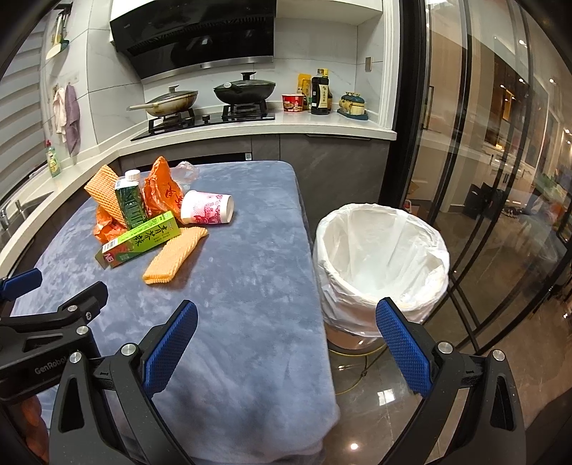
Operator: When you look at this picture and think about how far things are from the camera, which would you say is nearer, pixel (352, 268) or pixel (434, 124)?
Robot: pixel (352, 268)
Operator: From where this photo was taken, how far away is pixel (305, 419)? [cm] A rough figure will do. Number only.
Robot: 17
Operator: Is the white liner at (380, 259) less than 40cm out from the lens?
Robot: No.
